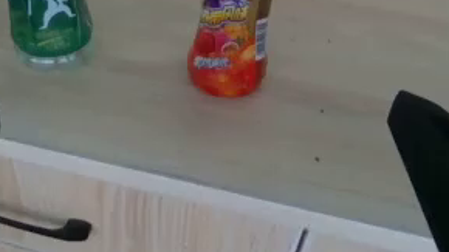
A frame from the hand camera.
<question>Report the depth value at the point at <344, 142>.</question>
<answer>approx. 38.6 cm</answer>
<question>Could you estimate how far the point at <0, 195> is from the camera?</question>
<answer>approx. 40.2 cm</answer>
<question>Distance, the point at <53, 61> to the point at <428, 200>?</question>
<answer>approx. 35.2 cm</answer>
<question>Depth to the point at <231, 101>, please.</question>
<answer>approx. 40.9 cm</answer>
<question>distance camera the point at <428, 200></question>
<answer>approx. 11.5 cm</answer>
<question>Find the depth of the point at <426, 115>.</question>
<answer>approx. 11.8 cm</answer>
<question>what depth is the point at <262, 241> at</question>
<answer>approx. 36.7 cm</answer>
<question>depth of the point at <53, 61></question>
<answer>approx. 40.7 cm</answer>
